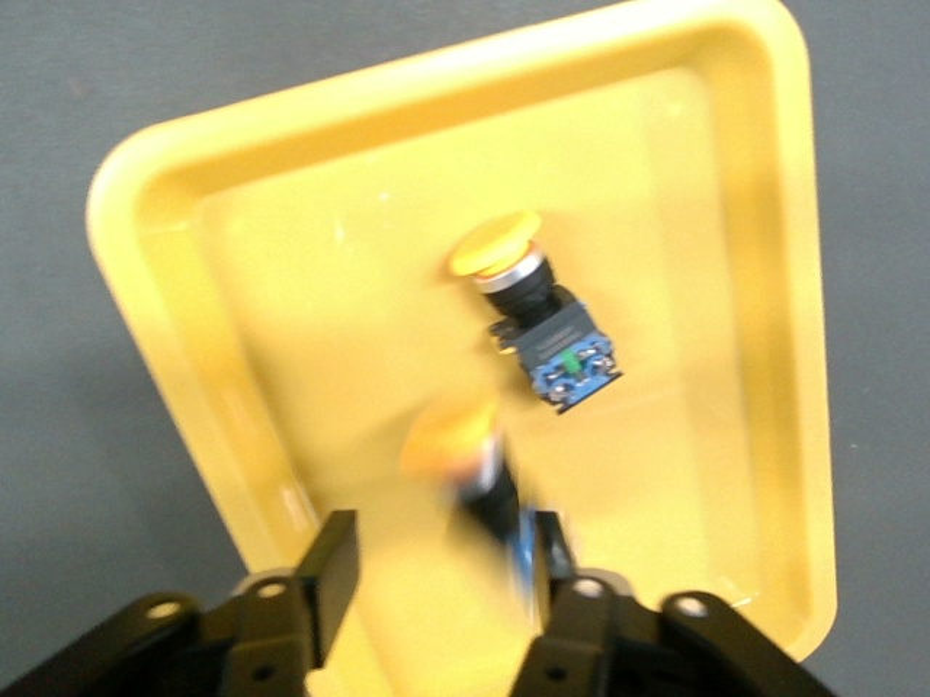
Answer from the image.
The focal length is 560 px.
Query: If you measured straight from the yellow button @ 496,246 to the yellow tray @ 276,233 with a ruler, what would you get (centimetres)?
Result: 8.9
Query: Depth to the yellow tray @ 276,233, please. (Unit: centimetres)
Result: 22.7
